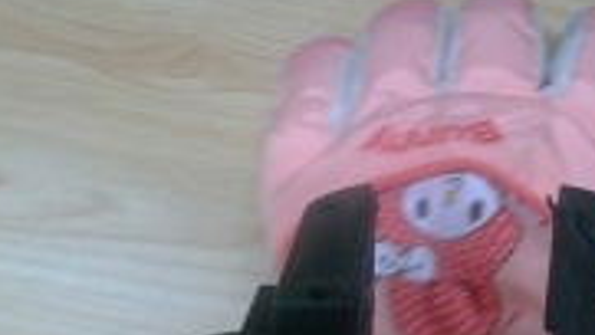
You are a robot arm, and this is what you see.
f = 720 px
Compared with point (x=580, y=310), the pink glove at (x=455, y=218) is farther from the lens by 7.3 cm.
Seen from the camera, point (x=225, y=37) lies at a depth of 26.0 cm.
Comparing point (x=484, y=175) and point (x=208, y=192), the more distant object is point (x=208, y=192).
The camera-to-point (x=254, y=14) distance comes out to 26.5 cm.
